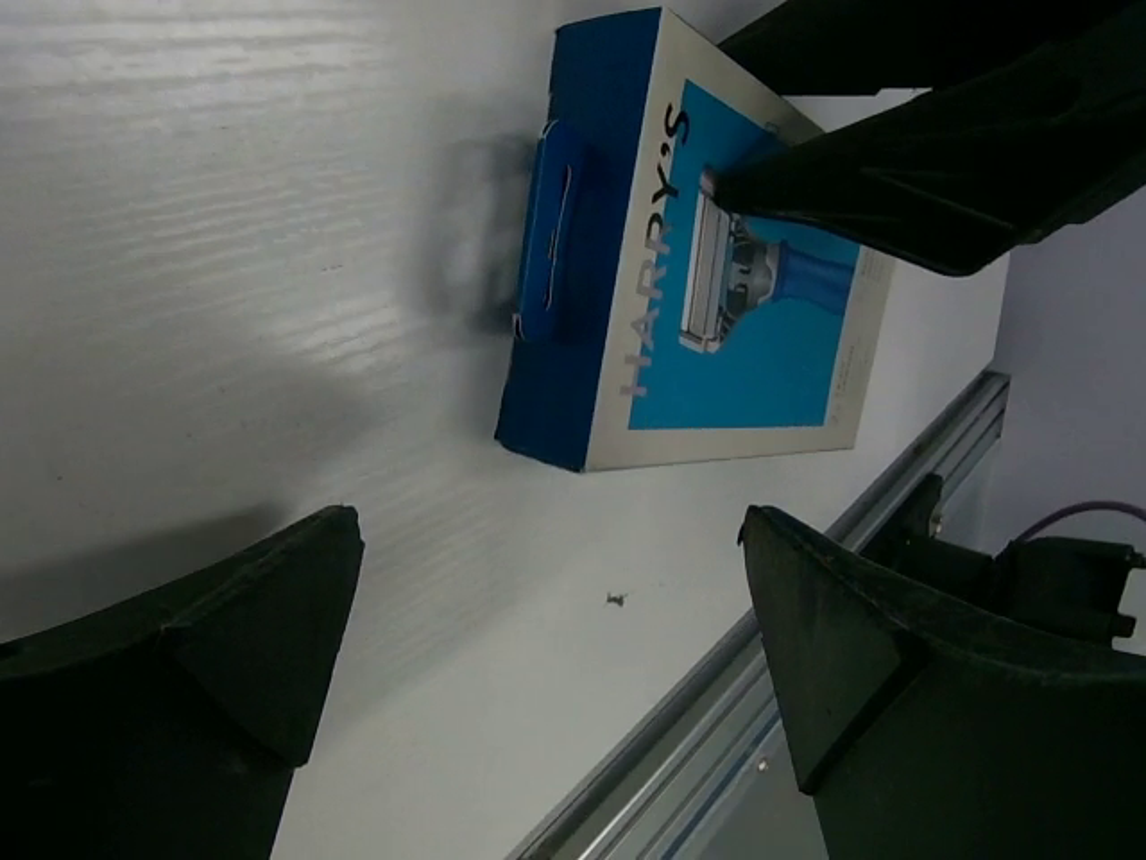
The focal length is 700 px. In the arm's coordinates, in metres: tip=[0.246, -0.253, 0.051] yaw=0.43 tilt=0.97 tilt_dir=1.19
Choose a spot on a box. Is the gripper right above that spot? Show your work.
Box: pixel (690, 330)
Where the gripper would land: (421, 468)
Offset right in the image: about 0.076 m
Offset up in the image: about 0.030 m
Image right, in the arm's axes = (cos(yaw), sin(yaw)) = (cos(0.43), sin(0.43)) = (0.909, 0.417)
Image up, in the arm's axes = (-sin(yaw), cos(yaw)) = (-0.417, 0.909)
Move = offset right * image right + offset up * image up = 0.076 * (0.909, 0.417) + 0.030 * (-0.417, 0.909) = (0.057, 0.059) m
Goal = tip + move = (0.246, -0.253) + (0.057, 0.059) = (0.303, -0.194) m
Distance to move = sqrt(0.057^2 + 0.059^2) = 0.082 m
Lined up (within 0.02 m)? 0.082 >= 0.02, so no
